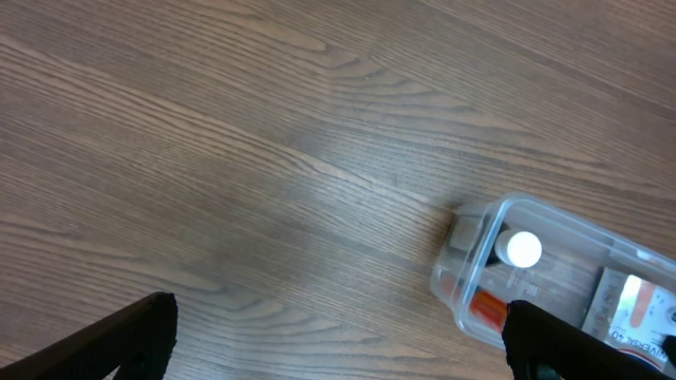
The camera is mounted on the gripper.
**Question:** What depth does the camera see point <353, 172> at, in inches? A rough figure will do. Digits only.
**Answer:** 15

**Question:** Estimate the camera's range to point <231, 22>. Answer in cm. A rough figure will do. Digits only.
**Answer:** 36

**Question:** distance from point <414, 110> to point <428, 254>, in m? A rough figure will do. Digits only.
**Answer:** 0.16

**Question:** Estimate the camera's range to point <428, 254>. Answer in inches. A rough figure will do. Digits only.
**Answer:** 15

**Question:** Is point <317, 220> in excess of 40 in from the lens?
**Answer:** Nope

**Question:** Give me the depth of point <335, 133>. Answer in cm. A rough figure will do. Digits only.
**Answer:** 37

